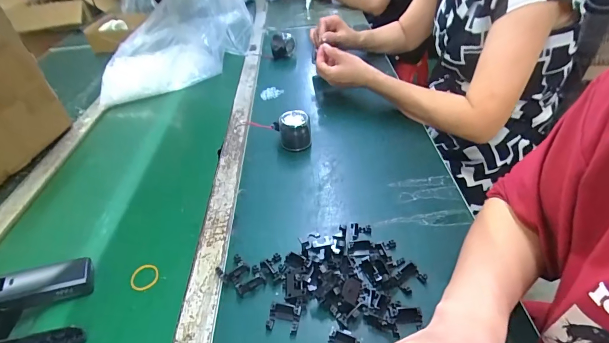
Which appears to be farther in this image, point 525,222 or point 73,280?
point 73,280

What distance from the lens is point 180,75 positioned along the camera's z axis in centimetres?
83.3

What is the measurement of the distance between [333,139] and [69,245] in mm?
458

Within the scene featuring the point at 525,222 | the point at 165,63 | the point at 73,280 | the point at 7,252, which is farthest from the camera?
the point at 165,63

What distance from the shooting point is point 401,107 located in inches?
26.83

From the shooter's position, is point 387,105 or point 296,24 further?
point 296,24

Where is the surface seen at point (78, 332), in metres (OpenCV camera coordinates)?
(-0.246, 0.176, 0.366)

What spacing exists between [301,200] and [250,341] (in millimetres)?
222

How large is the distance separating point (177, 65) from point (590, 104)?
817 millimetres

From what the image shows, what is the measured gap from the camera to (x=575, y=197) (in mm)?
280

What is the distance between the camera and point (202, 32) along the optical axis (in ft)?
2.880

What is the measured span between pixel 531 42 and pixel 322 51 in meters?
0.376

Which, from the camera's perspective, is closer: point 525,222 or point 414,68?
point 525,222

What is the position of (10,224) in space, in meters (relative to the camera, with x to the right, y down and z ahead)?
(-0.443, 0.079, 0.506)

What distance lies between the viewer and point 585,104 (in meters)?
0.269

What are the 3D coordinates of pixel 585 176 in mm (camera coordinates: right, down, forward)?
(216, 4, 258)

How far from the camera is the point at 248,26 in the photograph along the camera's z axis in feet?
2.804

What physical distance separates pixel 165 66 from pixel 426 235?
2.325 feet

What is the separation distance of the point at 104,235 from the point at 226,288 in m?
0.216

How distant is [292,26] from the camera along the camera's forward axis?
1125 millimetres

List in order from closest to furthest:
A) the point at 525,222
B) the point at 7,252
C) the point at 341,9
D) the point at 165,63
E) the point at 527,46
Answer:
1. the point at 525,222
2. the point at 7,252
3. the point at 527,46
4. the point at 165,63
5. the point at 341,9

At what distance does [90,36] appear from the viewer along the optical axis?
1009 millimetres

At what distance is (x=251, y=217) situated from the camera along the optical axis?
50.0 cm
